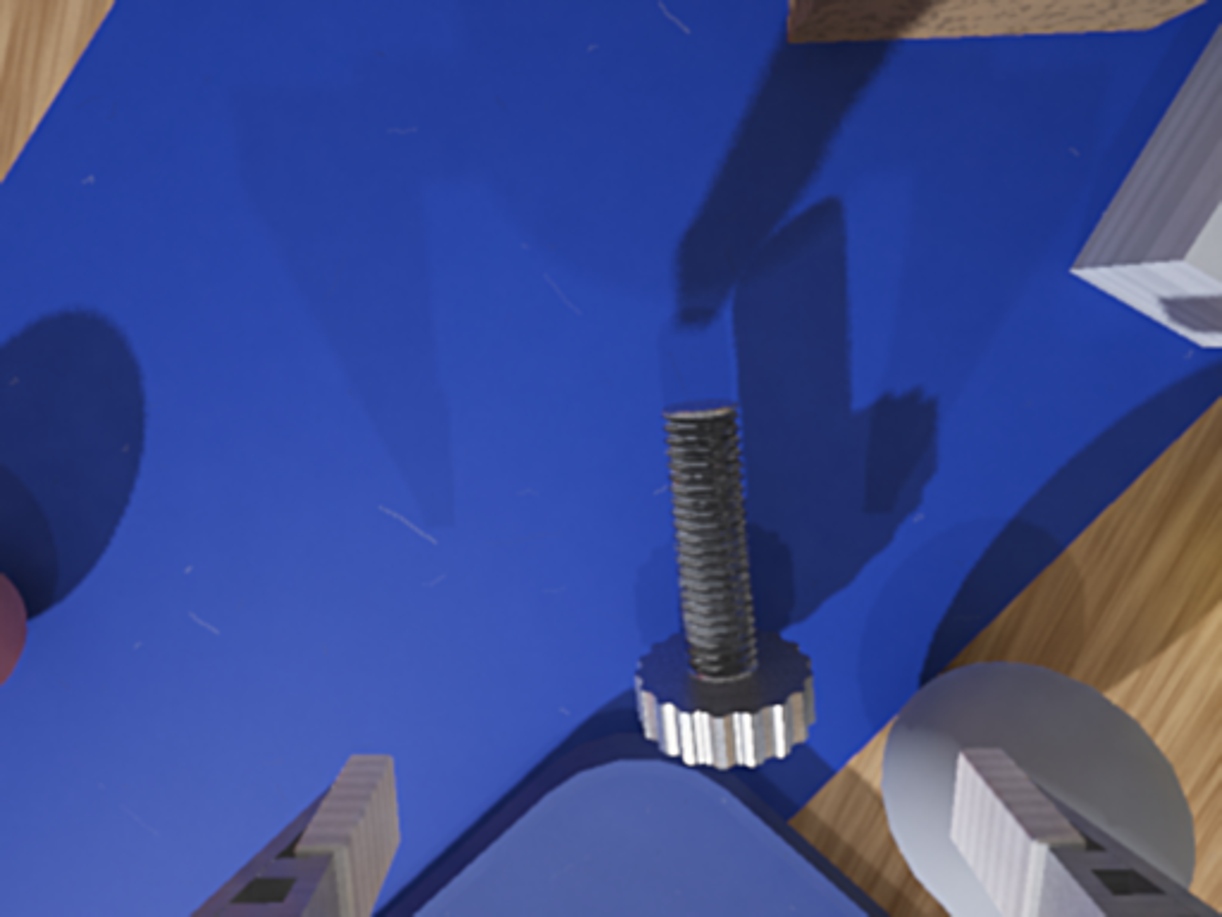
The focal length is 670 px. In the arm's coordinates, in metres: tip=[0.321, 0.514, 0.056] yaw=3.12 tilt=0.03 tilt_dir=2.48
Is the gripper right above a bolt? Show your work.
Bolt: at (719, 665)
Where the gripper would land: (661, 713)
Gap right in the image ≈ 0.013 m
Gap up in the image ≈ 0.007 m
Image right, in the arm's axes = (cos(yaw), sin(yaw)) = (cos(3.12), sin(3.12)) = (-1.000, 0.022)
Image up, in the arm's axes = (-sin(yaw), cos(yaw)) = (-0.022, -1.000)
Move = gap right · image right + gap up · image up = 0.013 · (-1.000, 0.022) + 0.007 · (-0.022, -1.000) = (-0.013, -0.007) m
New position = tip + move = (0.321, 0.514) + (-0.013, -0.007) = (0.308, 0.507) m
Distance to move = √((-0.013)² + (-0.007)²) = 0.015 m
Lined up (within 0.02 m)? 0.015 < 0.02, so yes
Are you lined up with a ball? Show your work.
Ball: at (1048, 748)
Where the gripper would land: (661, 713)
Gap right in the image ≈ 0.072 m
Gap up in the image ≈ -0.001 m
Image right, in the arm's axes = (cos(yaw), sin(yaw)) = (cos(3.12), sin(3.12)) = (-1.000, 0.022)
Image up, in the arm's axes = (-sin(yaw), cos(yaw)) = (-0.022, -1.000)
Move = gap right · image right + gap up · image up = 0.072 · (-1.000, 0.022) + (-0.001) · (-0.022, -1.000) = (-0.072, 0.003) m
New position = tip + move = (0.321, 0.514) + (-0.072, 0.003) = (0.249, 0.517) m
Distance to move = √((-0.072)² + 0.003²) = 0.072 m
Lined up (within 0.02 m)? 0.072 ≥ 0.02, so no
